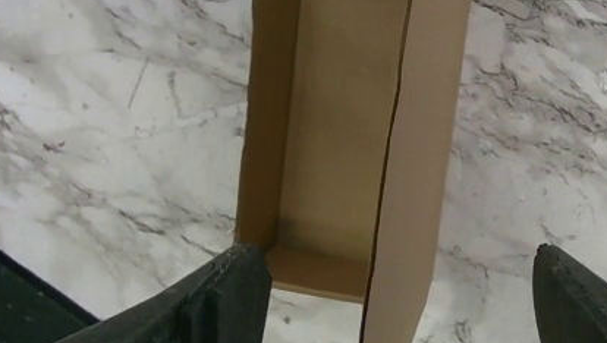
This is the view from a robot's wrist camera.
Q1. How far is the surface at <314, 151> from the surface at <475, 235>? Use a full sentence.
A1. Measured in 3D, the distance from the surface at <314, 151> to the surface at <475, 235> is 0.098 meters.

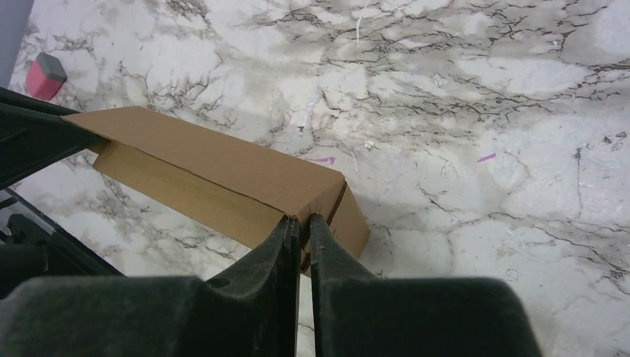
Q2. How far is the surface at <354, 152> from the surface at <74, 158>? Use a full sentence.
A2. Measured in 3D, the distance from the surface at <354, 152> to the surface at <74, 158> is 0.369 meters.

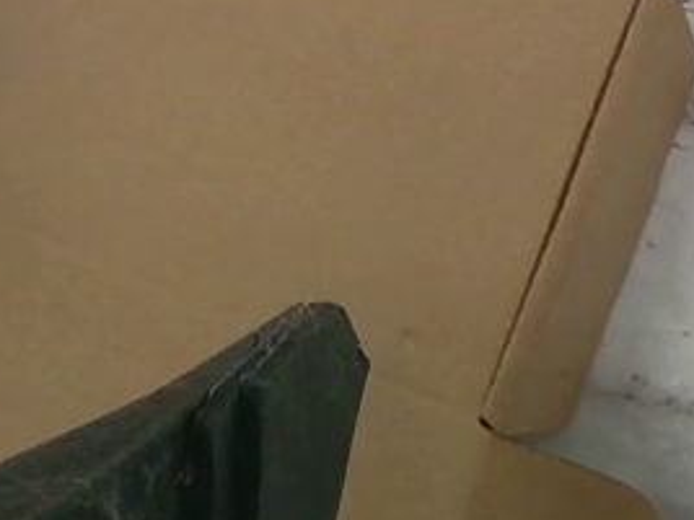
Q3. How far is the surface at <625, 73> from the surface at <405, 164>? Use a full sentence.
A3. Measured in 3D, the distance from the surface at <625, 73> to the surface at <405, 164> is 0.046 meters.

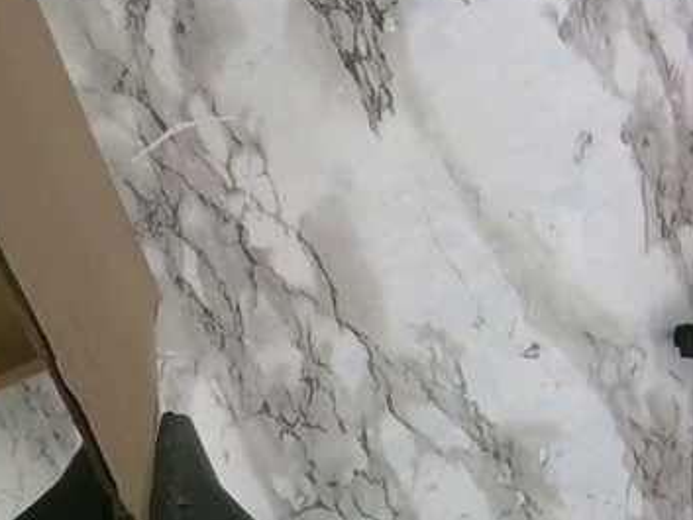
Q4. How far is the surface at <216, 46> from the surface at <419, 148>? Use a full sentence.
A4. Measured in 3D, the distance from the surface at <216, 46> to the surface at <419, 148> is 0.082 meters.

